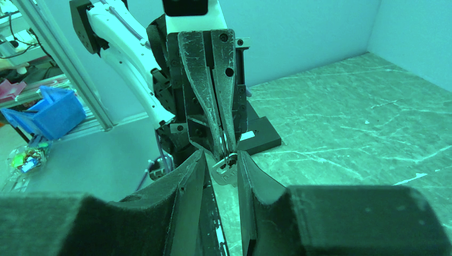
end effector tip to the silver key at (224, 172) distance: 0.015 m
